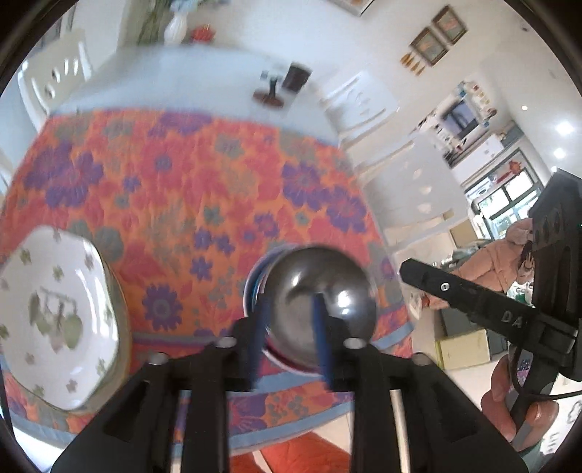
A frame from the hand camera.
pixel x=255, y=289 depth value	190mm.
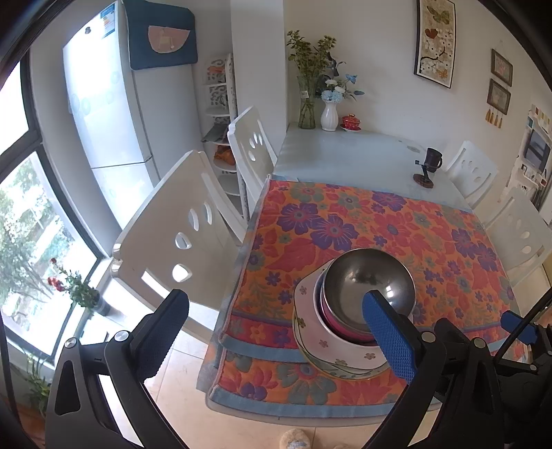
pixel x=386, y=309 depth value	90mm.
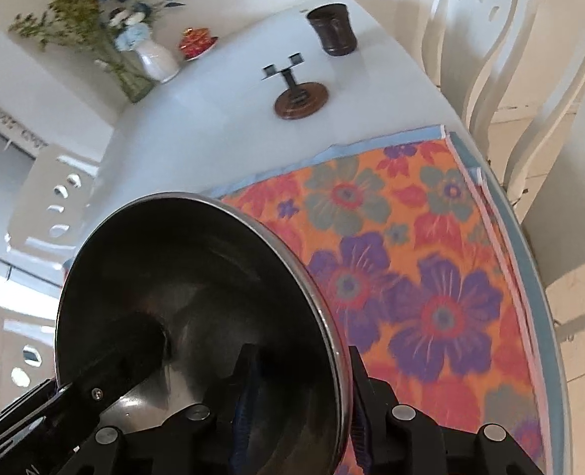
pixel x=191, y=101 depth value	639mm.
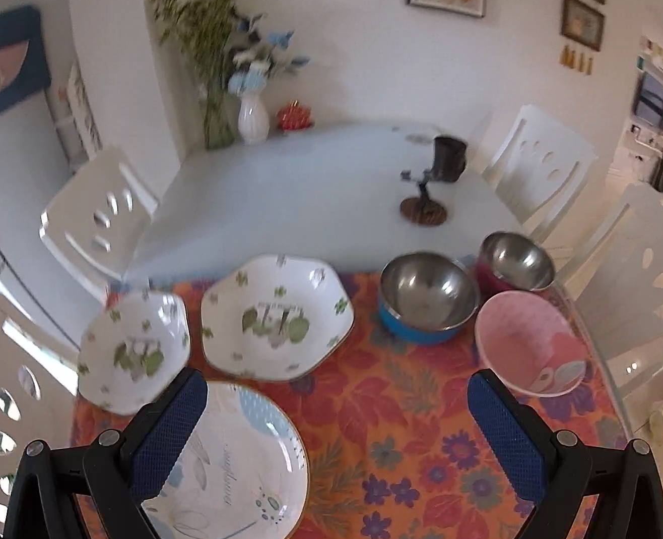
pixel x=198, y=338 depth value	374mm.
